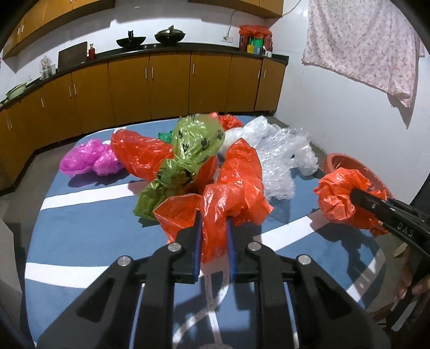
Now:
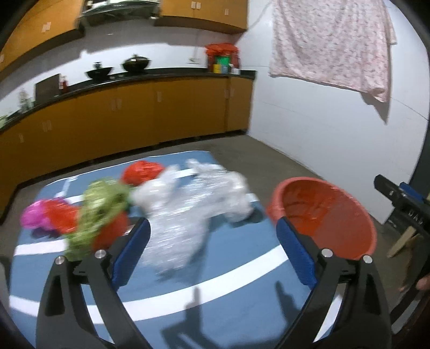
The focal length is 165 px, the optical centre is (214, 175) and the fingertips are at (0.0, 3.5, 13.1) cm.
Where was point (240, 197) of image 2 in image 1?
[308, 156]
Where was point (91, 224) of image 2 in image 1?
[193, 155]
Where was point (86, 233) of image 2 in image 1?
[191, 162]
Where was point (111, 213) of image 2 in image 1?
[212, 146]
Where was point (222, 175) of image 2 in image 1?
[292, 135]
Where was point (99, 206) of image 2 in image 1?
[201, 137]
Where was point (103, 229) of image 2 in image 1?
[206, 162]
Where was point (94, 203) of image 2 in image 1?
[193, 134]
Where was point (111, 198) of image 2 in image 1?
[212, 132]
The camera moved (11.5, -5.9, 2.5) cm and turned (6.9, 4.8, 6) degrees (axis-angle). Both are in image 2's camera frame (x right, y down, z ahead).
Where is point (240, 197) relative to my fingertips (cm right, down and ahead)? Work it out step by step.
Same point in image 1: (308, 156)
Lens distortion: too large to triangulate
Estimated depth ≈ 27.1 cm
Right of the camera = (x - centre x) * depth / focal length = (240 - 214) * 27.1 / 165 = 4.3 cm
Down from the camera = (y - centre y) * depth / focal length = (197 - 175) * 27.1 / 165 = 3.6 cm
From the fingertips = (right, down, depth) - fingertips = (4.3, 3.6, 27.1) - (0.0, 3.5, 13.1) = (4.3, 0.1, 14.0) cm
Would the fingertips close on that exact spot? no
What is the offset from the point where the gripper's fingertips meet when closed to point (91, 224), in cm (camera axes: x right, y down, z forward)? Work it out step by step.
Same point in image 1: (193, 155)
Lens distortion: too large to triangulate
Estimated depth ≈ 15.7 cm
Right of the camera ≈ -15.2 cm
Down from the camera ≈ 6.1 cm
From the fingertips = (right, down, depth) - fingertips = (-15.2, 6.1, 15.7) - (0.0, 3.5, 13.1) = (-15.2, 2.6, 2.6) cm
Would the fingertips close on that exact spot? no
